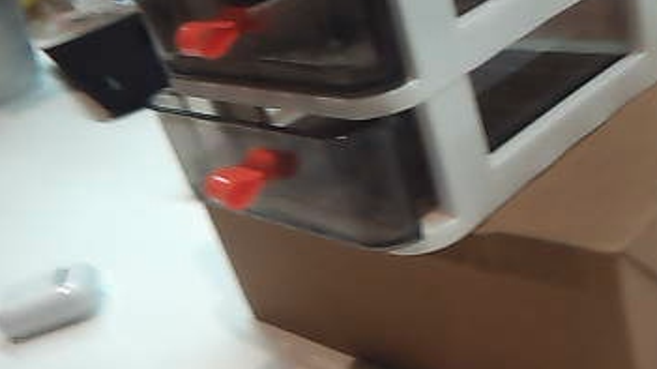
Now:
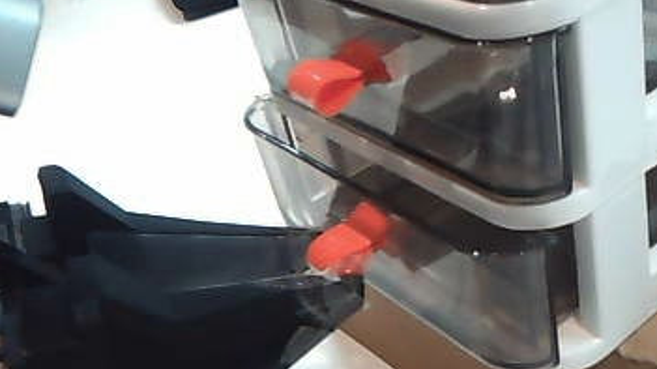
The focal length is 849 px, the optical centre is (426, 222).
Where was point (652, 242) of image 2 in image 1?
[492, 144]
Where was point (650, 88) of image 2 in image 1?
[461, 8]
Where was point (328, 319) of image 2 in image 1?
moved
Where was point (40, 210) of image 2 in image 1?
out of view
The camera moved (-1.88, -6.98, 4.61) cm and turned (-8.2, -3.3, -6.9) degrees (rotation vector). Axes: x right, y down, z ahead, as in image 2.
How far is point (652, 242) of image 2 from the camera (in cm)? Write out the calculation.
In image 1: (492, 144)
Lens distortion: small
Without the rotation = (492, 144) rotated by (8.2, 3.3, 6.9) degrees = (560, 30)
Shift in y = 30 - 242 = -212 px
Pixels from centre = 30 - 222 = -192 px
Depth = (focal length × move down - pixels from centre × move ahead) / shift = (849 × (-6.98) - (-192) × 4.61) / (-212) = (-5926.02 - (-885.12)) / (-212) = -5040.9 / (-212) = 23.8 cm
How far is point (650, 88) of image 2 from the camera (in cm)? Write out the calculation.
In image 1: (461, 8)
Lens distortion: small
Without the rotation = (461, 8) rotated by (8.2, 3.3, 6.9) degrees = (547, -119)
Shift in y = -119 - 88 = -207 px
Pixels from centre = -119 - 222 = -341 px
Depth = (focal length × move down - pixels from centre × move ahead) / shift = (849 × (-6.98) - (-341) × 4.61) / (-207) = (-5926.02 - (-1572.01)) / (-207) = -4354.01 / (-207) = 21.0 cm
